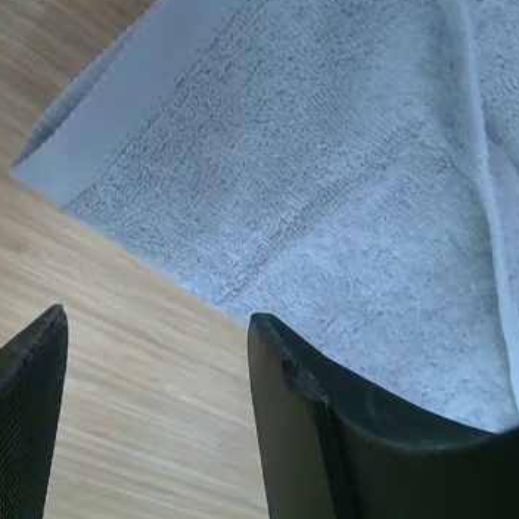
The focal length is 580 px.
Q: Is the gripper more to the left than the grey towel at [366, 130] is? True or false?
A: True.
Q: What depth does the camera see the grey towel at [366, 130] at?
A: Approx. 156 millimetres.
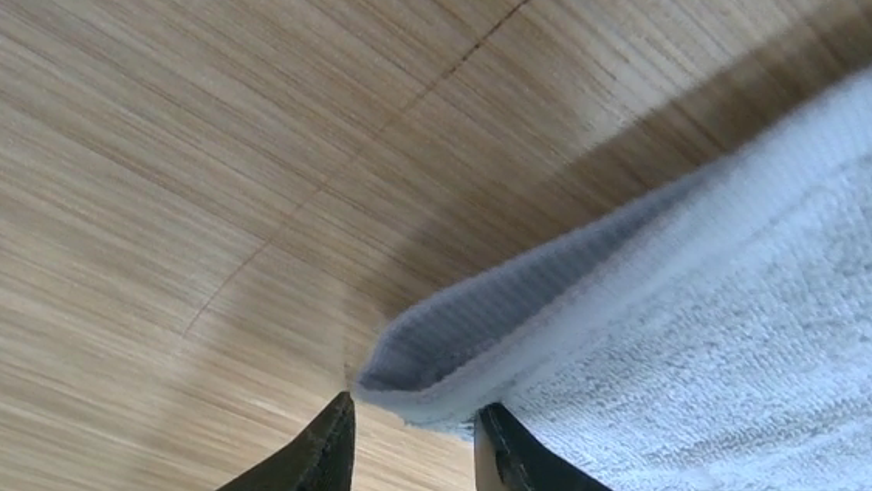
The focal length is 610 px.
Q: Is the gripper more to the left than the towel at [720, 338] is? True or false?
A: True.
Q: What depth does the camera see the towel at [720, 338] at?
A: Approx. 124 millimetres.
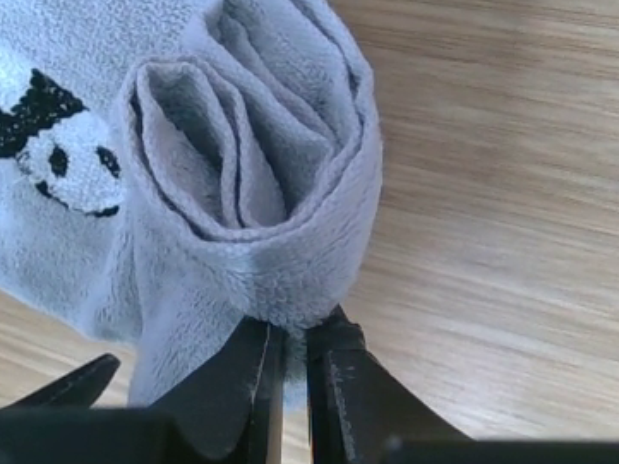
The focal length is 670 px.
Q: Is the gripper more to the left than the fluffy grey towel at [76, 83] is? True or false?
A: False.
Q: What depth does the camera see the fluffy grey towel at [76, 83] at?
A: Approx. 169 millimetres.
